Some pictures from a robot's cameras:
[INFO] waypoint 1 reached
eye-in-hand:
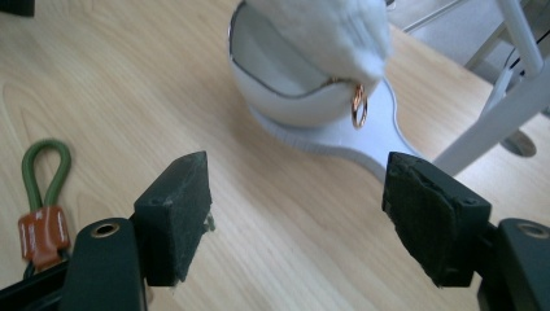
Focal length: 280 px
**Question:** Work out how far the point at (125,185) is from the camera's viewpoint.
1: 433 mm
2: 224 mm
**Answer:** 2: 224 mm

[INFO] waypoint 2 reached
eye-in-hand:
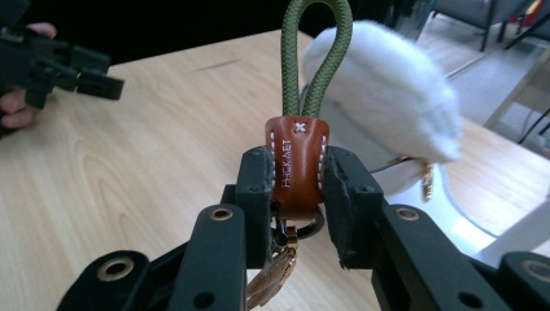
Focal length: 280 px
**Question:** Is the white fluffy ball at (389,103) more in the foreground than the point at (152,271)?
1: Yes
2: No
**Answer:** 2: No

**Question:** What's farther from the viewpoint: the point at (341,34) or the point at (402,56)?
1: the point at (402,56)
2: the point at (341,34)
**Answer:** 1: the point at (402,56)

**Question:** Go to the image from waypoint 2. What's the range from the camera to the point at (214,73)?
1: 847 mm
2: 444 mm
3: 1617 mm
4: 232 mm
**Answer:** 2: 444 mm

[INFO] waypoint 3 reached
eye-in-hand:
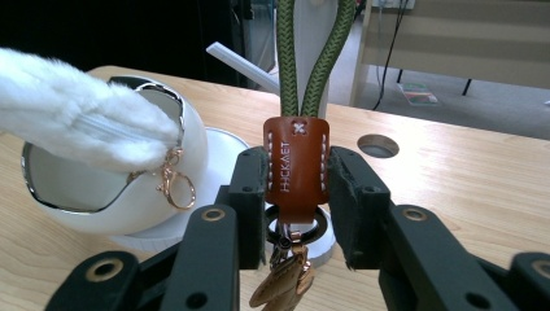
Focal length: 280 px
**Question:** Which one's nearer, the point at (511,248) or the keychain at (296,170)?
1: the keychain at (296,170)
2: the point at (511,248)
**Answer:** 1: the keychain at (296,170)

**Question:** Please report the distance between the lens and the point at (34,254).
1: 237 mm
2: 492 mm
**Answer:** 1: 237 mm

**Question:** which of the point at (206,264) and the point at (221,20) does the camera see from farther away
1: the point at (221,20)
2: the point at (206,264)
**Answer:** 1: the point at (221,20)

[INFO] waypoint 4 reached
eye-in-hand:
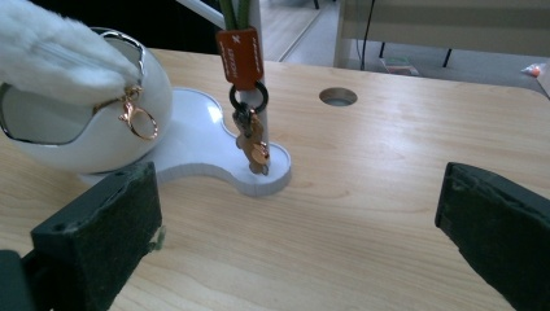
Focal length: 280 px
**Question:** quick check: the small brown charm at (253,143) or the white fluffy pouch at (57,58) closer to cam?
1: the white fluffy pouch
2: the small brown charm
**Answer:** 1: the white fluffy pouch

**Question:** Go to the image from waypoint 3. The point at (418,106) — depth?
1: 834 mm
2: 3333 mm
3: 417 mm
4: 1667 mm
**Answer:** 4: 1667 mm

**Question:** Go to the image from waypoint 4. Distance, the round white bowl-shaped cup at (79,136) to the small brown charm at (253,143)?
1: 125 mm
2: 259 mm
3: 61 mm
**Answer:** 1: 125 mm

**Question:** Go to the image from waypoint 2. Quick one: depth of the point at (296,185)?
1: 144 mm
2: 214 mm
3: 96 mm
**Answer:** 3: 96 mm

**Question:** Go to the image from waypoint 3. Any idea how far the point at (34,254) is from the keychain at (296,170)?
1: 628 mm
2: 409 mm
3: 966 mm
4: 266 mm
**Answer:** 4: 266 mm

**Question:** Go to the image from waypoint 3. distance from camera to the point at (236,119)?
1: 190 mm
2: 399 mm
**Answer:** 2: 399 mm

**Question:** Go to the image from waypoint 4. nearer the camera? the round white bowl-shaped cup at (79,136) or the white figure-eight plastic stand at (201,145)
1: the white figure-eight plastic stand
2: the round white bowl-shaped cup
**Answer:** 2: the round white bowl-shaped cup

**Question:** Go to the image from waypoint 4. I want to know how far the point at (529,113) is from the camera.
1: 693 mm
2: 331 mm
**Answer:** 2: 331 mm

